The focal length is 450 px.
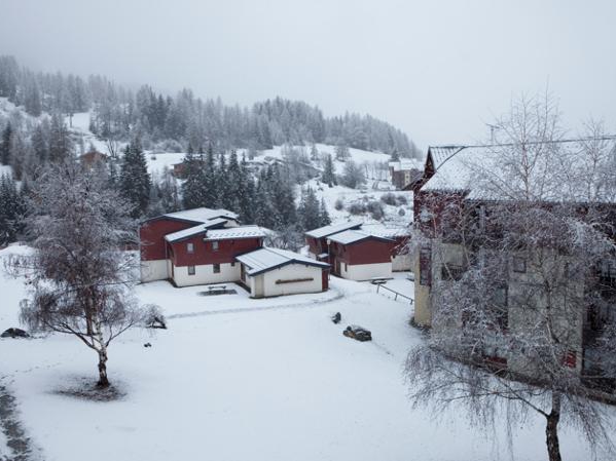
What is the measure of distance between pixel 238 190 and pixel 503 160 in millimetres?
65274

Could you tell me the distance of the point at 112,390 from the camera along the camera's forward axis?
62.0ft

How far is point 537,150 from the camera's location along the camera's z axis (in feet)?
38.3

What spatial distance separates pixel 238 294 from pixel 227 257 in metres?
6.00

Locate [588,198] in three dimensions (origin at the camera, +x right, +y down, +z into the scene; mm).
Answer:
(6909, -784, 11190)

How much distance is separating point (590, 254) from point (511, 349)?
120 inches

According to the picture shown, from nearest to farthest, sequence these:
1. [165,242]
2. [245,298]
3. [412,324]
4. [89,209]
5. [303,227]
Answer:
[89,209]
[412,324]
[245,298]
[165,242]
[303,227]

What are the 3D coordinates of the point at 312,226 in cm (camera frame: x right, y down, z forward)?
(69, -72, 7919)

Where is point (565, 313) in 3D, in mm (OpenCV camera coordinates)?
(6672, 2164, 11798)

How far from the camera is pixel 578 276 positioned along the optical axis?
1161 cm

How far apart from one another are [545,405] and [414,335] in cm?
1611

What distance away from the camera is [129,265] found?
1885 centimetres

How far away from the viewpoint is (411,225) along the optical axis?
1937 cm

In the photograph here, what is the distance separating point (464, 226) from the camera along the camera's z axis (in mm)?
12980

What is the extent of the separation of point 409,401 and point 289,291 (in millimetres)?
20948

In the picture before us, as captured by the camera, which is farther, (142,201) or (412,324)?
(142,201)

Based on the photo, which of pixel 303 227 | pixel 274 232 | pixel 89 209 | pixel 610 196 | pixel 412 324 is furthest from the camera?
pixel 303 227

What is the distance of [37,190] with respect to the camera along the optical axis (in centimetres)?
1753

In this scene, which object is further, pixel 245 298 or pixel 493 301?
pixel 245 298

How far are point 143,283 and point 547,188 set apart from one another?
40597 mm

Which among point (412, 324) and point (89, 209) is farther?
point (412, 324)

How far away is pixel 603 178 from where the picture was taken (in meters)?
10.8

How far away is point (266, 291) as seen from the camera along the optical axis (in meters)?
38.6
